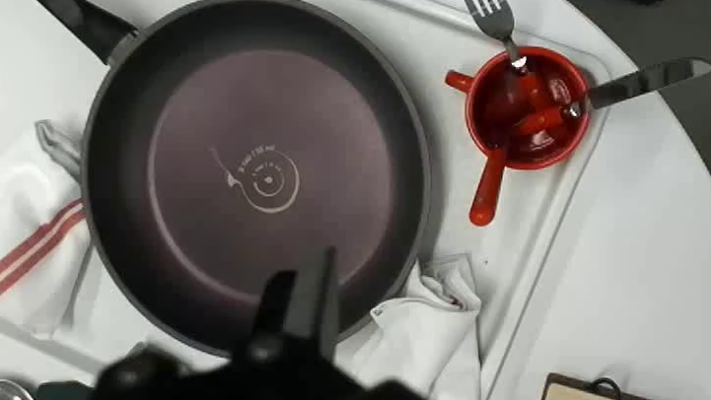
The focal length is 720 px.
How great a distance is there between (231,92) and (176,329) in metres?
0.220

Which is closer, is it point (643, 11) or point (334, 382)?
point (334, 382)

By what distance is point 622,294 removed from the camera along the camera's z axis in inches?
23.90

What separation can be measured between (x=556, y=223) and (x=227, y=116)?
0.313 meters

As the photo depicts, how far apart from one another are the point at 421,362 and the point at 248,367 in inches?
20.09

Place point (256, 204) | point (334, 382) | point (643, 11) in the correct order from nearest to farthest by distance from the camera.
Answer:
1. point (334, 382)
2. point (256, 204)
3. point (643, 11)

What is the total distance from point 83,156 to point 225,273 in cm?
16.5

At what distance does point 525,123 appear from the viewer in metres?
0.578

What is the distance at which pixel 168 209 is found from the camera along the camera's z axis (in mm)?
701

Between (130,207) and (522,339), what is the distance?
377mm

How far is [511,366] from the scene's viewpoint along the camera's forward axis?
623mm

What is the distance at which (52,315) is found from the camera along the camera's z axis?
0.703 m

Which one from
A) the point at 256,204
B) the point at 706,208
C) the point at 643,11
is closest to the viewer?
the point at 706,208

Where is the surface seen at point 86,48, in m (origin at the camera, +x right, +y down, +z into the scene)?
(-0.256, -0.145, 0.705)

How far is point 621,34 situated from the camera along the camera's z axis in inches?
52.39

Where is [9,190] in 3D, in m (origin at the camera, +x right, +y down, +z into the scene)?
(-0.318, -0.009, 0.686)

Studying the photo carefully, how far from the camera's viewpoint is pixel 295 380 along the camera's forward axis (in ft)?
0.344

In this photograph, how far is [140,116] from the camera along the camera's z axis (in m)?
0.676

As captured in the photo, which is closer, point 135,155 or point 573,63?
point 573,63

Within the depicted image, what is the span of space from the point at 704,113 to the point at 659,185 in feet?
2.746

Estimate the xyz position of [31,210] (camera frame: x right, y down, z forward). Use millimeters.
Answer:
(-295, 9, 678)

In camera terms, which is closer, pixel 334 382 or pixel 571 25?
pixel 334 382

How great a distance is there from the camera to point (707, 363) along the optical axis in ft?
1.958
